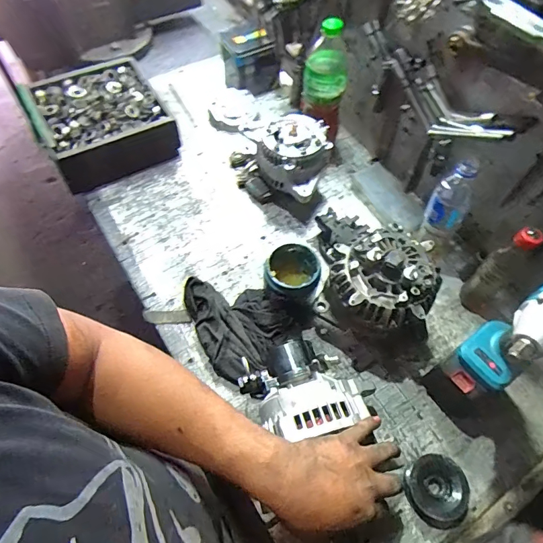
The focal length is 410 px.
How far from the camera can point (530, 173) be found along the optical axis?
0.610 metres

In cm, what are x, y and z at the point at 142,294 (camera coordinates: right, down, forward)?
(-22.9, 4.1, 71.7)

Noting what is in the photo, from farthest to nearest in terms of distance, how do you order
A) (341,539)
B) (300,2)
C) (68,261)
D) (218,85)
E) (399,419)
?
(68,261) → (218,85) → (300,2) → (399,419) → (341,539)

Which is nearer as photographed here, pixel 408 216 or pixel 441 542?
pixel 441 542

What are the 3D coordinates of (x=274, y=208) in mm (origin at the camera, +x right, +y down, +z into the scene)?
(6, -127, 824)

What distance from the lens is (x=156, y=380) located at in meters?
0.407

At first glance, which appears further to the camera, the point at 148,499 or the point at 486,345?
the point at 486,345

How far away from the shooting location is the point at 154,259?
755mm

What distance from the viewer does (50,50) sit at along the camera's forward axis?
1005mm

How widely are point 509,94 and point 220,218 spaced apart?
51.6 cm

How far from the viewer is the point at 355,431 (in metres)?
0.472

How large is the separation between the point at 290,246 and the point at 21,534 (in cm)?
51.1

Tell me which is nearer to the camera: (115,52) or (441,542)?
(441,542)

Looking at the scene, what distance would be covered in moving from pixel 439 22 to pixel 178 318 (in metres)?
0.612

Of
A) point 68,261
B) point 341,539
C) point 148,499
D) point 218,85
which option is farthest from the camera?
point 68,261

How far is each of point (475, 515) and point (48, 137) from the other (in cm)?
94.0

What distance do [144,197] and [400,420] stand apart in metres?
0.628

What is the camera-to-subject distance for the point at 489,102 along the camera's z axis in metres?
0.613

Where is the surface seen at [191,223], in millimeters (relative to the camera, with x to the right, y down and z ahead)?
(-158, -94, 798)

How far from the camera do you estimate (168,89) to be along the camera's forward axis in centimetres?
99.5

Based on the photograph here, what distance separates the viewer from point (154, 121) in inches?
31.93

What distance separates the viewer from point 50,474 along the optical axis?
0.253 m

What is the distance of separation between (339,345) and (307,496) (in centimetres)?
30.6
